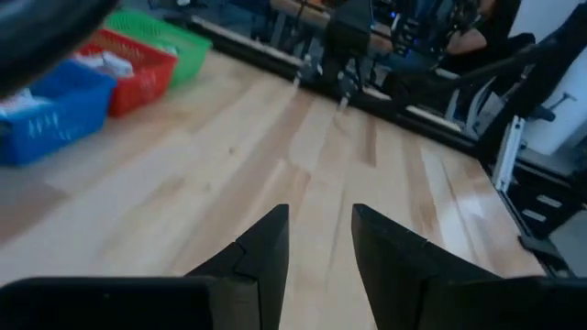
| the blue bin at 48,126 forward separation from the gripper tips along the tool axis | 146 mm. |
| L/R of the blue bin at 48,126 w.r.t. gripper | Left. |
